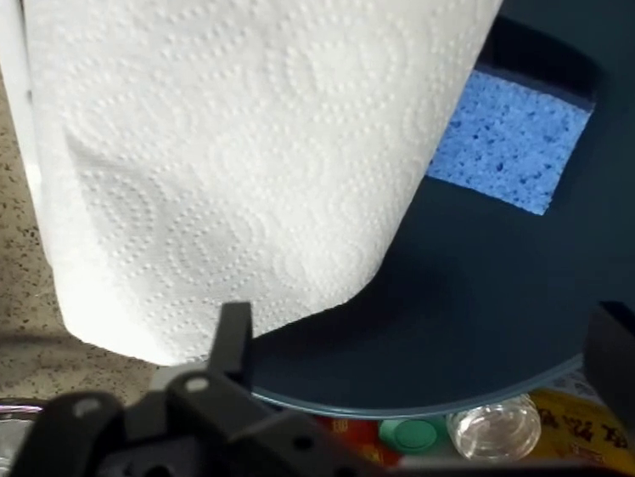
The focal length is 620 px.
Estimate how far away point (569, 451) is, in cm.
37.9
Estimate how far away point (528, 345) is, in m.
0.334
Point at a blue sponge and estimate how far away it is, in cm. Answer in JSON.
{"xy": [512, 134], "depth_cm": 31.4}
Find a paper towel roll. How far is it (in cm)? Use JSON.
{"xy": [248, 79], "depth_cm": 19.8}
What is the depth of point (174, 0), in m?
0.177
